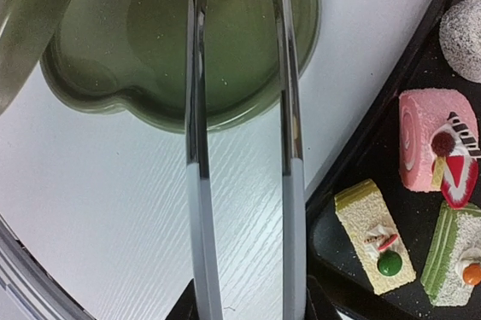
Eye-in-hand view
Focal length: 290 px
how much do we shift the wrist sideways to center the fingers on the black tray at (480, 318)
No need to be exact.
Approximately 19 cm right.
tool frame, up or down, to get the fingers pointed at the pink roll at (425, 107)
Shift up.
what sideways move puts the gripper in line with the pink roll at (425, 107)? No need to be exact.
Probably 9 cm right.
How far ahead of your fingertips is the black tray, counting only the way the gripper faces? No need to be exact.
2 cm from the fingertips.
